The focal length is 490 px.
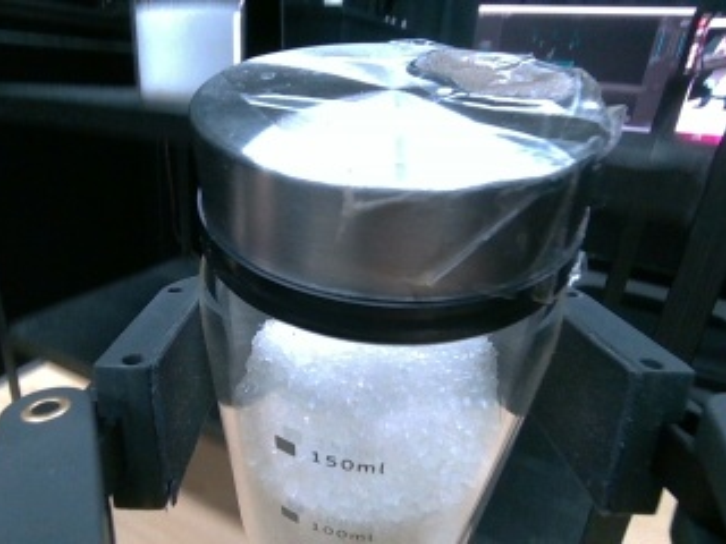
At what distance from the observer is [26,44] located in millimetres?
1128

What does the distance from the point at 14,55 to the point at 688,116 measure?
6.987ft

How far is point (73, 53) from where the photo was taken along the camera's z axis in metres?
1.247

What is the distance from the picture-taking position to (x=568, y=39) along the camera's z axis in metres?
1.946

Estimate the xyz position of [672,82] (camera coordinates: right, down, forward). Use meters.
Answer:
(1.113, -0.684, 1.863)

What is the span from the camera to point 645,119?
1.923m

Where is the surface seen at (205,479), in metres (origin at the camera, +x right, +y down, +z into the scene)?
(-0.134, 0.176, 0.408)

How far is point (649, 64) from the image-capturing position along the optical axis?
73.79 inches

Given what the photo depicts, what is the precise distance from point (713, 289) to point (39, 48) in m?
1.458

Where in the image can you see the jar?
(377,341)

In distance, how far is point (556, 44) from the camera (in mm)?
1963

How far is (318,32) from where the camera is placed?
1739 millimetres

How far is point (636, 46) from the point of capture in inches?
73.87
